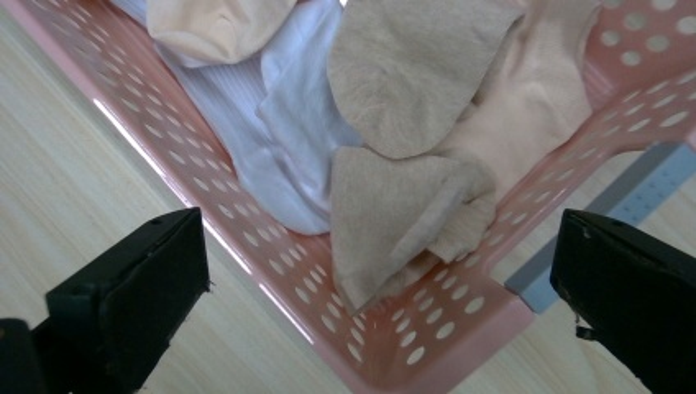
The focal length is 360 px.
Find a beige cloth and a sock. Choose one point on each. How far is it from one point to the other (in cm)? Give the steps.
Beige cloth: at (214, 30), depth ≈ 19.1 cm
Sock: at (414, 50), depth ≈ 18.7 cm
Gap in the image plane ≈ 10.8 cm
Depth gap = 19.1 - 18.7 = 0.4 cm
Straight-line distance = √(gap in the image plane² + depth gap²) = √(10.8² + 0.4²) = 10.8 cm
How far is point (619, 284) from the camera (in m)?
0.068
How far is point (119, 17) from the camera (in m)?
0.215
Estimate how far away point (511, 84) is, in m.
0.201
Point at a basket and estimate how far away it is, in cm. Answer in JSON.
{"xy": [409, 348], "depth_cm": 14.4}
